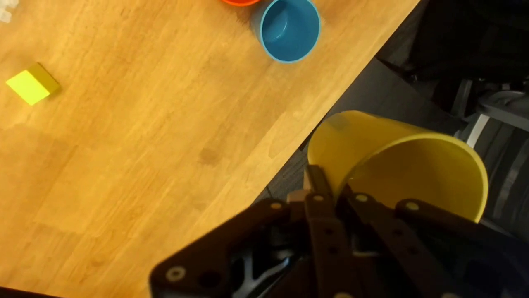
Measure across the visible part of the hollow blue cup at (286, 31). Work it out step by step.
Physical size ≈ 8.1 cm
Endpoints: (255, 31), (320, 31)
Size in the image = 320 - 255 = 65 px
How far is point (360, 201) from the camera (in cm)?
12.8
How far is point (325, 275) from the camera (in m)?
0.077
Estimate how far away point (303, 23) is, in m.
0.395
